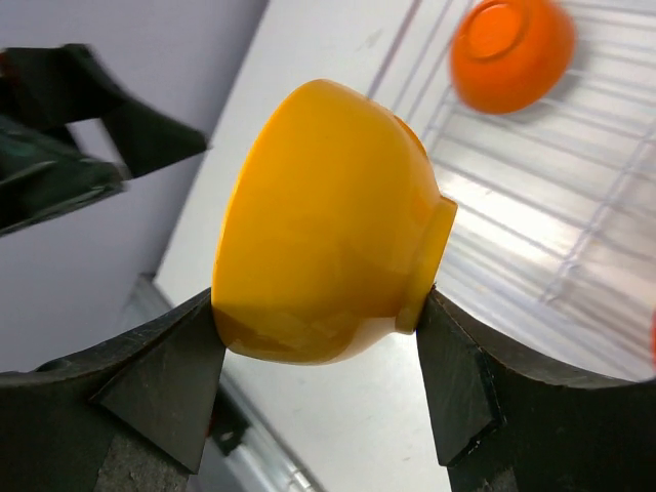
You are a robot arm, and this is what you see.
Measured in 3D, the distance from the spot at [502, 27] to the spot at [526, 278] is 0.230 m.
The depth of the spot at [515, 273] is 0.393 m.
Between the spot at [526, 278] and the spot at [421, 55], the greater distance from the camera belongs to the spot at [421, 55].
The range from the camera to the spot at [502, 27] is 0.353 m.
